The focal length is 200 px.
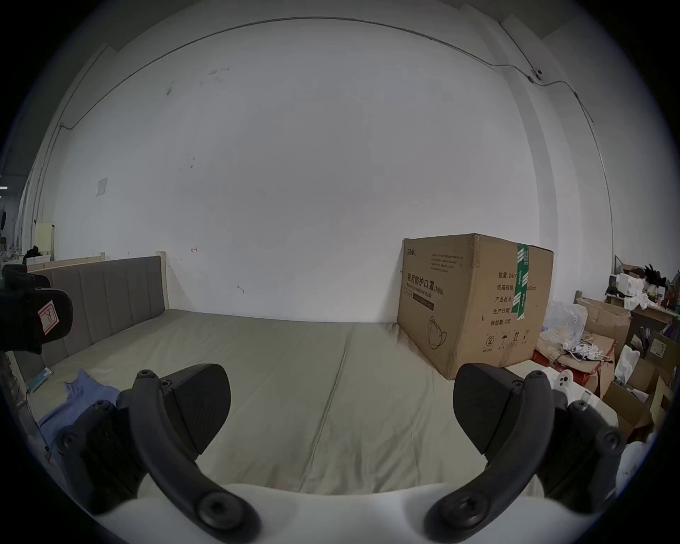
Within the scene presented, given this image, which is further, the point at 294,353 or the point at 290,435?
the point at 294,353

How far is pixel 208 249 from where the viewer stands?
1034 millimetres

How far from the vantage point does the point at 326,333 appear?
956 mm

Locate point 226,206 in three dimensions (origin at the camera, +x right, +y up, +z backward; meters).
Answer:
(-0.659, 0.383, -1.014)

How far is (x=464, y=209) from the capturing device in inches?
43.05

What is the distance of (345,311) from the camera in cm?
113.6

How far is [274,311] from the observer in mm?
1104

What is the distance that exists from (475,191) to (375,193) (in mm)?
712

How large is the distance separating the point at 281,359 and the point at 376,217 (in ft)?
2.815

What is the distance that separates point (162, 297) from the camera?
97.8 cm

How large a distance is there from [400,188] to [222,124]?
1226 mm

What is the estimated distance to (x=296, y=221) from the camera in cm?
106.0

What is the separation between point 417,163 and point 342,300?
938mm

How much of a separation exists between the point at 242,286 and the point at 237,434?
87.8 cm

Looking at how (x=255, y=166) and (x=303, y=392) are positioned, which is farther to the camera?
(x=255, y=166)

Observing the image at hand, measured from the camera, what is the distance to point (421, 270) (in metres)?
0.892

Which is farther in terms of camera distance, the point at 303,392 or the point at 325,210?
the point at 325,210

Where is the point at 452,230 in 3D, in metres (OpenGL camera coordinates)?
(0.696, 0.258, -1.107)

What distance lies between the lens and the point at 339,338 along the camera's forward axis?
91.0cm

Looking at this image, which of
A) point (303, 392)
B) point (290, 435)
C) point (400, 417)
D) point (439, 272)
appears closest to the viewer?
point (290, 435)

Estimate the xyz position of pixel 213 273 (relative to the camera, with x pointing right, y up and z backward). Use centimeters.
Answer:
(-76.0, -0.7, -105.3)

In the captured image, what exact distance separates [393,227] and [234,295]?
100.3cm

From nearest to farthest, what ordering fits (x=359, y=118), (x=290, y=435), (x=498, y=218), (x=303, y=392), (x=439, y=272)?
(x=290, y=435) → (x=303, y=392) → (x=439, y=272) → (x=359, y=118) → (x=498, y=218)
